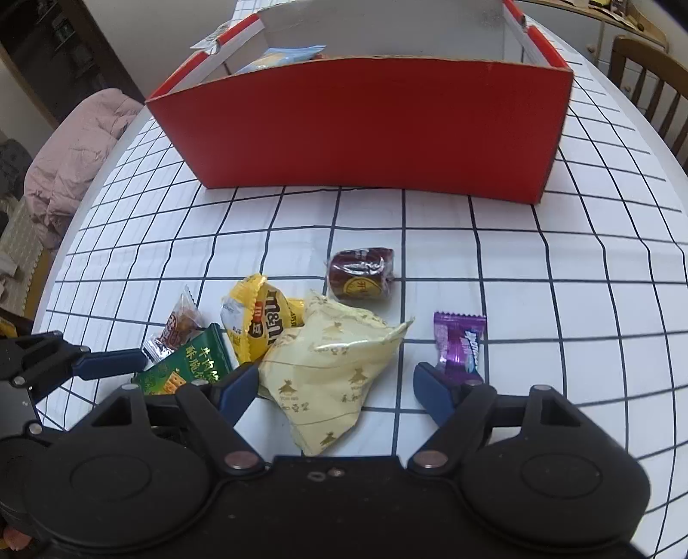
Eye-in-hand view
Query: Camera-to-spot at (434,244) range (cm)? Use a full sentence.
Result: Along the camera's viewing axis, the spot at (434,244) is 19.8 cm out.
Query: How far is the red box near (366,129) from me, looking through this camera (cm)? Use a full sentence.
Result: From the lens, the red box near (366,129) is about 17.6 cm away.
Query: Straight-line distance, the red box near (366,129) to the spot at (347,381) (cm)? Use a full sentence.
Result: The distance of the red box near (366,129) from the spot at (347,381) is about 14.3 cm.
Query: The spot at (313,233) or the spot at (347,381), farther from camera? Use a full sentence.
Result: Of the spot at (313,233) and the spot at (347,381), the one farther from the camera is the spot at (313,233).
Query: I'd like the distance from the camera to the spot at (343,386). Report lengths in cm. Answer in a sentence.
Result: The distance from the camera to the spot at (343,386) comes out to 13.7 cm.
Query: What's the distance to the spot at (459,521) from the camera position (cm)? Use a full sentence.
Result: The distance between the lens and the spot at (459,521) is 4.0 cm.
